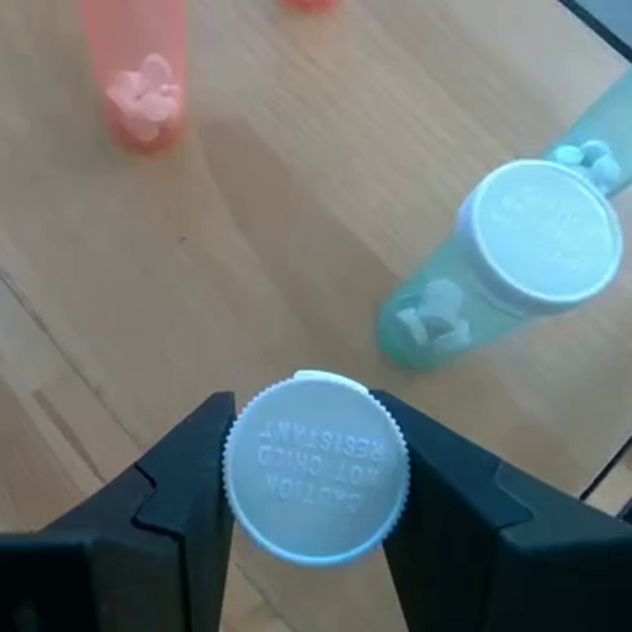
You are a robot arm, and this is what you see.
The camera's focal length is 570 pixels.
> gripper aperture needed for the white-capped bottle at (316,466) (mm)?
I'd estimate 26 mm.
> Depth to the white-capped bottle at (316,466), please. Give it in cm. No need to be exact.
Roughly 8 cm from the viewpoint.
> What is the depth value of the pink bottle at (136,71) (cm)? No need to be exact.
Looks like 15 cm.
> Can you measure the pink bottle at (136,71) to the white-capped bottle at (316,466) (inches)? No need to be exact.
Around 5 in, point to point.
